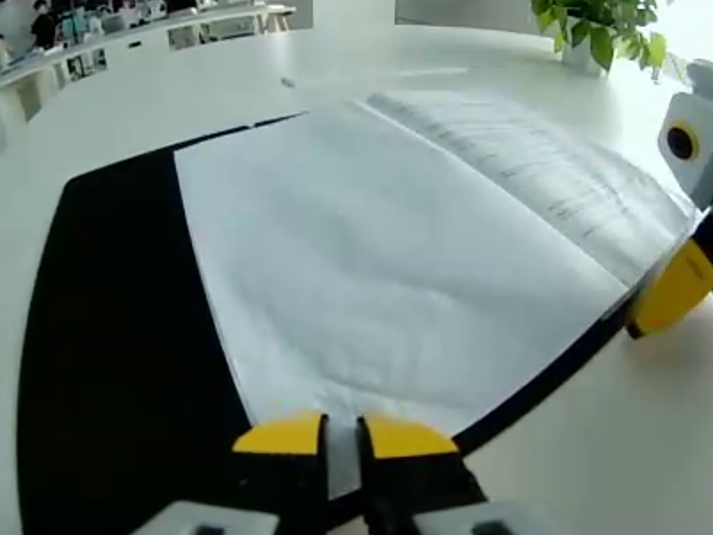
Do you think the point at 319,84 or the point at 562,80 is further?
the point at 562,80

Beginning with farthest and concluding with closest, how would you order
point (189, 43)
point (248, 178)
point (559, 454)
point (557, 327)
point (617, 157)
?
1. point (189, 43)
2. point (617, 157)
3. point (248, 178)
4. point (557, 327)
5. point (559, 454)

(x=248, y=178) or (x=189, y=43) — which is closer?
(x=248, y=178)

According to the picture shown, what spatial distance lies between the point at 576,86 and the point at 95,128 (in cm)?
77.0

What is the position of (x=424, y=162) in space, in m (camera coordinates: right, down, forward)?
(0.047, -0.072, 0.249)

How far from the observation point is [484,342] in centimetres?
14.7

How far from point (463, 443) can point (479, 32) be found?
4.149 feet

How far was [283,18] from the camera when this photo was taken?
2.29 metres

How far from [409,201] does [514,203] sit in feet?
0.22

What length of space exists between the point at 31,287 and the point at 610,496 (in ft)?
1.02

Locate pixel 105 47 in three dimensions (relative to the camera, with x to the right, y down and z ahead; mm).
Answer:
(-1434, -1244, 1510)

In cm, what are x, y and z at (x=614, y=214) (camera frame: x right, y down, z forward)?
(17.5, -3.3, 20.8)

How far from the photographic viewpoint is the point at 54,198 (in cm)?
24.3

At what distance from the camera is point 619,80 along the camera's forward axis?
68.3cm

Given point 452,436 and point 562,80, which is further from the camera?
point 562,80

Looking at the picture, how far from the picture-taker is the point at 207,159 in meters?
0.27

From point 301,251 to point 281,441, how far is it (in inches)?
4.49

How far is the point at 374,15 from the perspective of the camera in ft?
8.26

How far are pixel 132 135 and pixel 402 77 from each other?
1.161ft

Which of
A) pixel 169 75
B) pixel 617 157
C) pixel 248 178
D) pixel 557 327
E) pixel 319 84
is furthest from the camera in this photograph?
pixel 169 75

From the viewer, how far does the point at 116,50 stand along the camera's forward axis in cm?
155.5

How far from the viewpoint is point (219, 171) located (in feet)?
0.85

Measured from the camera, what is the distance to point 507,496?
4.08 inches
